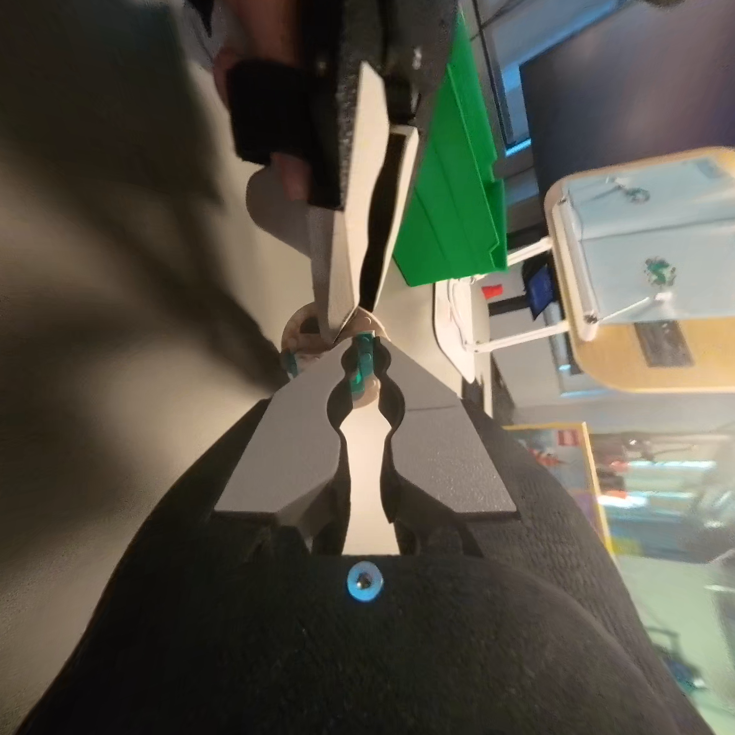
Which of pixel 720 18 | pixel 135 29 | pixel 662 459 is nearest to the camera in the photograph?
pixel 135 29

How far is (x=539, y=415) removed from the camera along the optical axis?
4.885m

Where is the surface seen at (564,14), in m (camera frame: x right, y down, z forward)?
(1.151, -2.060, 1.799)

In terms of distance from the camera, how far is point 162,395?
4.84 inches

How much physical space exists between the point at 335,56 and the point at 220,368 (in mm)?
121

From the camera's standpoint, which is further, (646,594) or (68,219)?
(646,594)

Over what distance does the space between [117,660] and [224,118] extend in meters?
0.222

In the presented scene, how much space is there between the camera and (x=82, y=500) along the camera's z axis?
99 millimetres

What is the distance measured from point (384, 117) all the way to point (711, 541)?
6837 mm

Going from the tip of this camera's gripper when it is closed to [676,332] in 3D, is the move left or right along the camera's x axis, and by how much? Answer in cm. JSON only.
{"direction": "right", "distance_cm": 33.2}

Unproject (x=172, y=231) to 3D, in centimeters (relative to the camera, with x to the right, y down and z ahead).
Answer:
(-8.6, -6.0, 13.6)

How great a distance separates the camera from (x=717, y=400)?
3793mm

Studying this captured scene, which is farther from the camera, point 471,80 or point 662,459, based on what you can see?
point 662,459

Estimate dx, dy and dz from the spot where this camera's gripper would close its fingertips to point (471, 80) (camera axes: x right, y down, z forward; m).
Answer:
(0.118, -0.309, 0.193)

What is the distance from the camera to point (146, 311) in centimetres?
12.3

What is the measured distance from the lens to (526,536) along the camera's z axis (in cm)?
6.0

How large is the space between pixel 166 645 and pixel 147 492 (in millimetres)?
88

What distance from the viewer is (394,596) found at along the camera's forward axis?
48 millimetres

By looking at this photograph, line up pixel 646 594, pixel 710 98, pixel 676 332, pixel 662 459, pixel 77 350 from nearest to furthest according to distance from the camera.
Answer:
pixel 77 350, pixel 676 332, pixel 710 98, pixel 646 594, pixel 662 459

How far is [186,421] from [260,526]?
0.086 meters

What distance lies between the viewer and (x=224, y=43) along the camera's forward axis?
0.123 m

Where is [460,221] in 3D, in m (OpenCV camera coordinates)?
(0.082, -0.129, 0.271)

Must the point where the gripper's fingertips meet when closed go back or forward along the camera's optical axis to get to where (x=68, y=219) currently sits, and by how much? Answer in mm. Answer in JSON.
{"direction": "back", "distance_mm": 47}

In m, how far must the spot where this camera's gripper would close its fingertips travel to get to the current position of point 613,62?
1.388

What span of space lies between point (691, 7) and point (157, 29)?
140.7 cm

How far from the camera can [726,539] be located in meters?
4.252

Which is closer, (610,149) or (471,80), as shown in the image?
(471,80)
